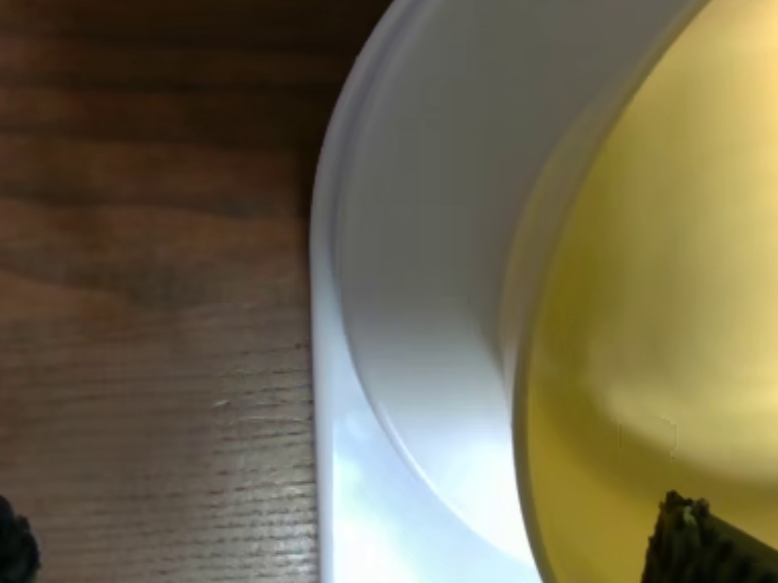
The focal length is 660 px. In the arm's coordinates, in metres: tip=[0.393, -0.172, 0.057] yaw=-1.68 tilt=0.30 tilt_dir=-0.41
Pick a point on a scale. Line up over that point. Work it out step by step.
Scale: at (405, 393)
Spot straight below the gripper: (323, 442)
Error right in the image ~ 0.014 m
Error up in the image ~ 0.015 m
Image right, in the arm's axes = (cos(yaw), sin(yaw)) = (cos(-1.68), sin(-1.68)) = (-0.109, -0.994)
Image up, in the arm's axes = (-sin(yaw), cos(yaw)) = (0.994, -0.109)
Move = error right * image right + error up * image up = 0.014 * (-0.109, -0.994) + 0.015 * (0.994, -0.109) = (0.013, -0.016) m
Target = tip + move = (0.393, -0.172) + (0.013, -0.016) = (0.406, -0.188) m
Length of the move = sqrt(0.013**2 + (-0.016)**2) = 0.021 m
Lined up before moving (within 0.02 m)? 0.021 >= 0.02, so no
